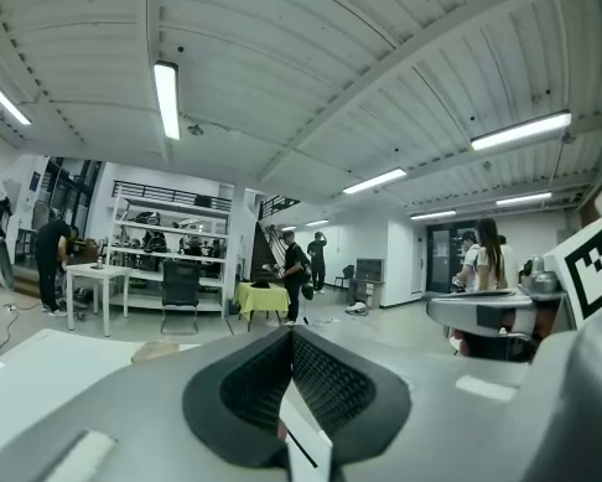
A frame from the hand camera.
The camera sees the spot at (403, 216) at a depth of 17 feet.
From the viewpoint of this photo, the spot at (462, 221) is 17 feet away.
In terms of distance to the camera, between the spot at (359, 86) and the spot at (245, 123) the larger belongs to the spot at (245, 123).
The spot at (375, 237) is at a depth of 16 feet.
